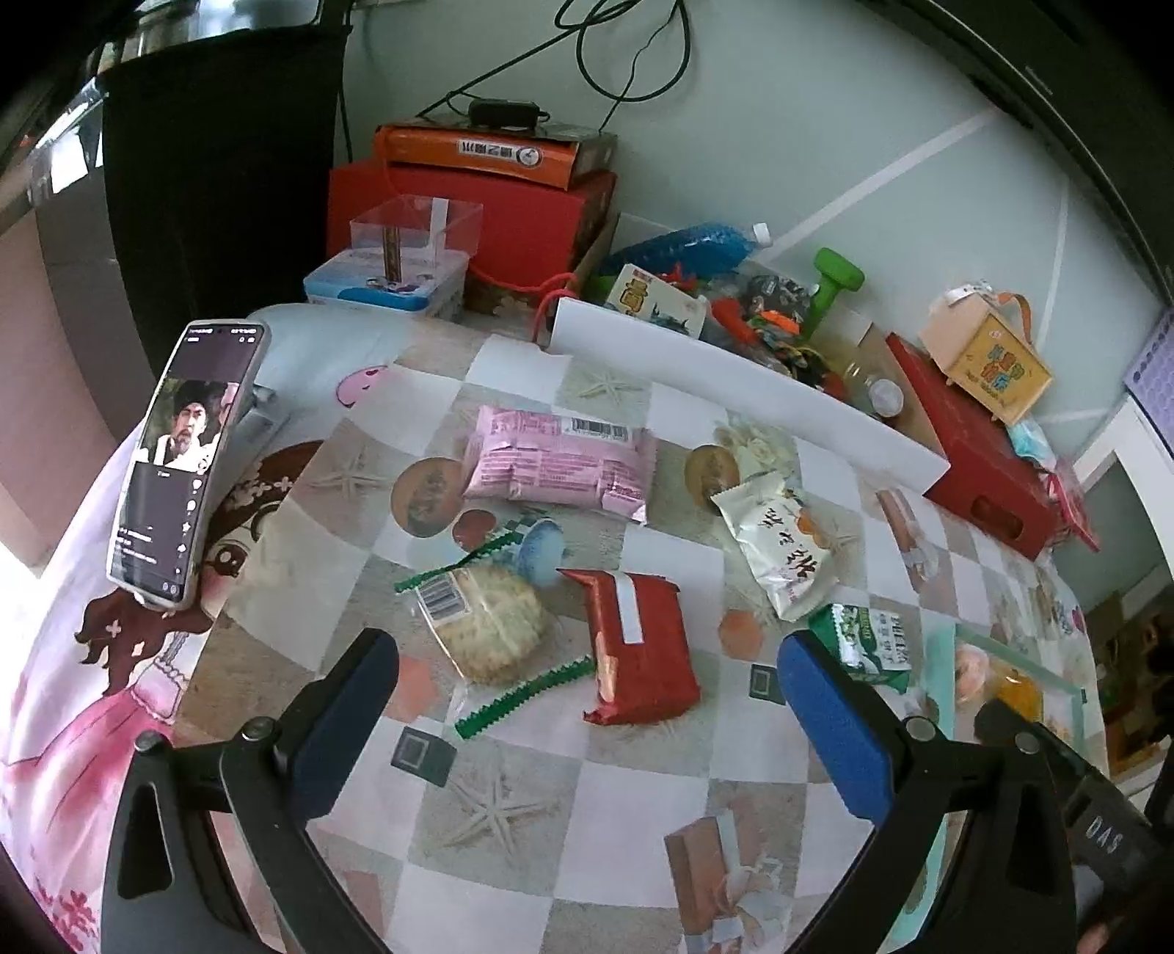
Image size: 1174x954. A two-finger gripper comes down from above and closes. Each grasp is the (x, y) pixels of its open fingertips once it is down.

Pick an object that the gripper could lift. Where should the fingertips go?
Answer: [[572, 561], [596, 741]]

